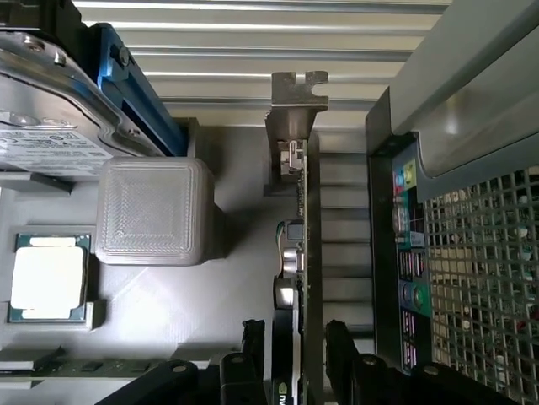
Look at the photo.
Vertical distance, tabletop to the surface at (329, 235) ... 0 cm.
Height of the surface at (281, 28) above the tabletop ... 0 cm.
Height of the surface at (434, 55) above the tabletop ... 10 cm.
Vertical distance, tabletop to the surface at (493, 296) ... 10 cm.
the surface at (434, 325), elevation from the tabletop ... 5 cm.
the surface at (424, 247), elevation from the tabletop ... 5 cm.
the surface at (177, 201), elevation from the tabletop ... 14 cm.
